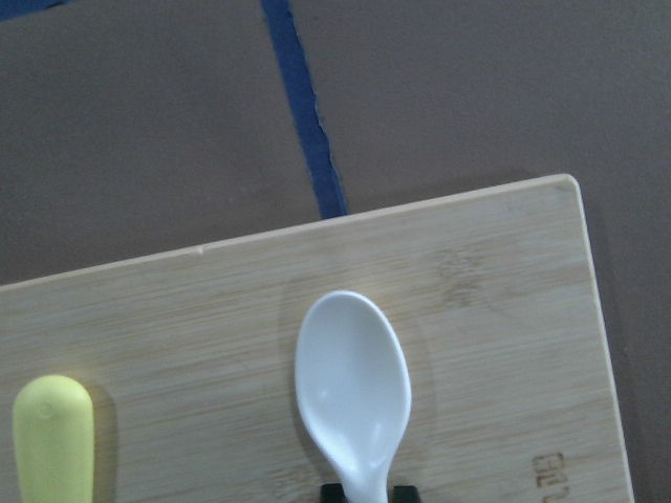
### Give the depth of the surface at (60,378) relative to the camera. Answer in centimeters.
Around 14.4 centimeters.

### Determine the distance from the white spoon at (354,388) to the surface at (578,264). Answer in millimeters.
Around 79 millimeters.

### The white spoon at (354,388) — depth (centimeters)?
Around 14.6 centimeters.

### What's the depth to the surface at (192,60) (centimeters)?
Around 16.3 centimeters.

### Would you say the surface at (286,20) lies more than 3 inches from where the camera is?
Yes.

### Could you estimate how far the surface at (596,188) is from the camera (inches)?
Around 6.6 inches.

